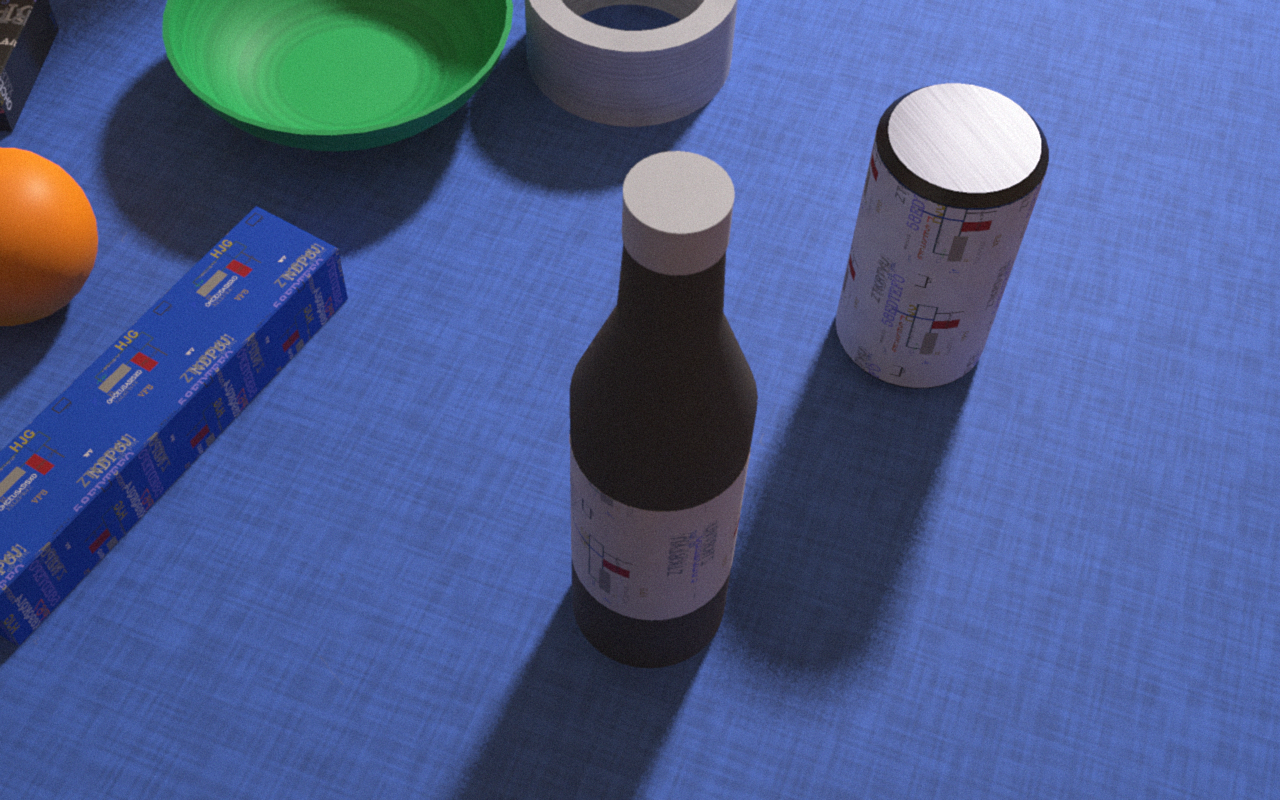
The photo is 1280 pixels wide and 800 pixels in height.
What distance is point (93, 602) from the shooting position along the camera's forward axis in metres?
0.588

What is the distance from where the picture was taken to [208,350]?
2.022ft

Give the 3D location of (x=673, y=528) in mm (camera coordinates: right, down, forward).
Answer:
(11, 42, 495)

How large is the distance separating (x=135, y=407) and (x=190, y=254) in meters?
0.115

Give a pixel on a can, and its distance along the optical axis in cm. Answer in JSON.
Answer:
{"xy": [938, 232], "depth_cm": 57.5}

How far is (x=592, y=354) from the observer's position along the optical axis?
1.533 ft

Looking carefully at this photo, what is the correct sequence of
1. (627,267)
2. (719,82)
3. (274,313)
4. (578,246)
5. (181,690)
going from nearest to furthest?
(627,267)
(181,690)
(274,313)
(578,246)
(719,82)

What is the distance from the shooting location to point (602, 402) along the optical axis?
1.518ft

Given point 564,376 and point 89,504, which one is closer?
point 89,504

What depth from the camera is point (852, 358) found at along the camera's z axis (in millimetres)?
661

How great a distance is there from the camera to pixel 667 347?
439mm

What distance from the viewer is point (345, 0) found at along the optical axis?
0.782 m

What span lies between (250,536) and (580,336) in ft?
0.544

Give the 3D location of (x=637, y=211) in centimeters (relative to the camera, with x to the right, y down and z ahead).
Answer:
(-0.1, -5.0, 40.4)

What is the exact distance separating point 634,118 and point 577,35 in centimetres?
5.2

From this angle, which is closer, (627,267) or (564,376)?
(627,267)

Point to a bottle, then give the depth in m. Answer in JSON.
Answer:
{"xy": [661, 426], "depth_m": 0.457}

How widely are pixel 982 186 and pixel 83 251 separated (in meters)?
0.370

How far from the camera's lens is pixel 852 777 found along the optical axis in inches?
21.93
